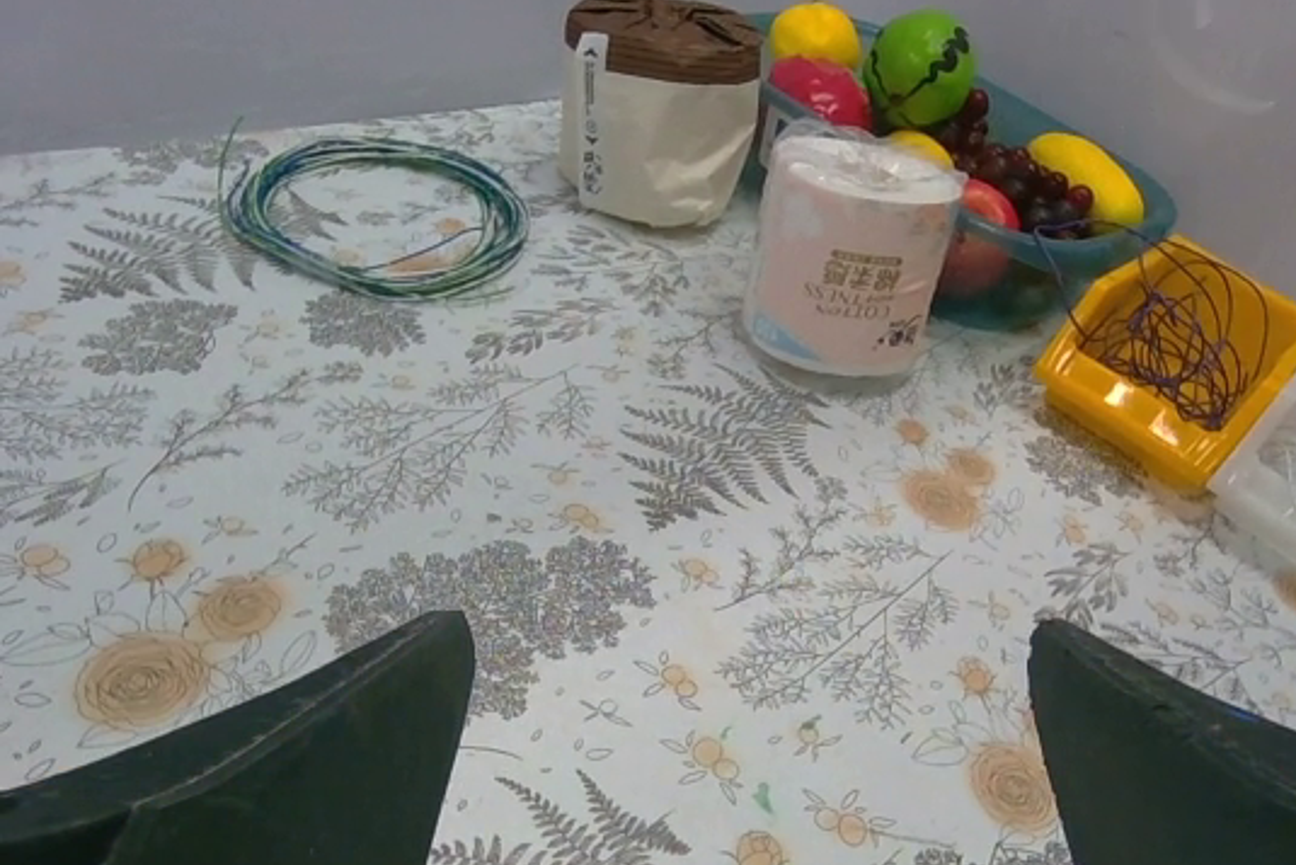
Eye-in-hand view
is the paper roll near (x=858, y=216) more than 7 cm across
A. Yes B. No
A. Yes
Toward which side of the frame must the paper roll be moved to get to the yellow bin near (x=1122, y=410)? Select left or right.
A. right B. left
A. right
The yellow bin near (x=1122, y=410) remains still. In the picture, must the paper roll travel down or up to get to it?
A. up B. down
B. down
